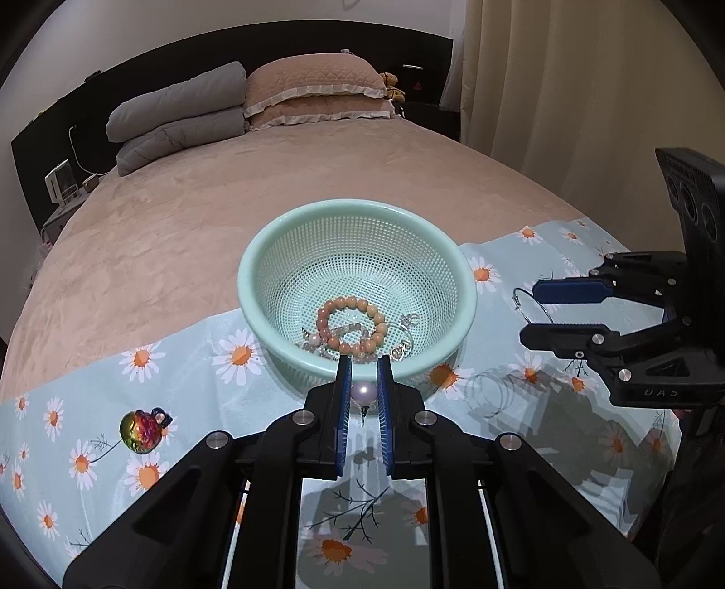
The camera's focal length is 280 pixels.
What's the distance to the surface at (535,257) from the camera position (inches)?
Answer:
About 15.2 in.
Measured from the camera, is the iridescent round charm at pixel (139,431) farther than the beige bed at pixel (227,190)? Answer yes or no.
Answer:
No
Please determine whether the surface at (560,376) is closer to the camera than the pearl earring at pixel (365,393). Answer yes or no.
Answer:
No
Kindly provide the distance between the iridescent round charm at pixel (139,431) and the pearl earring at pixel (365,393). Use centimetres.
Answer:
22.5 cm
